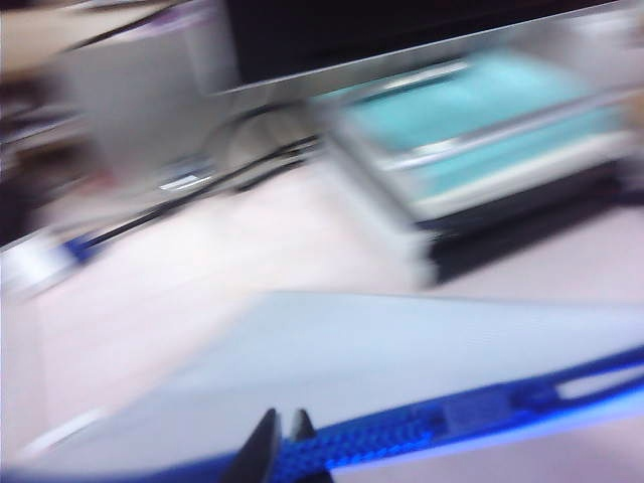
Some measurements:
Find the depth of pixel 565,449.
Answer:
Its depth is about 11.9 in.
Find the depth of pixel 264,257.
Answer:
Its depth is about 17.1 in.
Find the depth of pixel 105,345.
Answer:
Its depth is about 14.3 in.
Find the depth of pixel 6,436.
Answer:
Its depth is about 12.2 in.
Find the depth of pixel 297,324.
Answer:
Its depth is about 14.9 in.
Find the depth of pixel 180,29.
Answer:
Its depth is about 17.0 in.
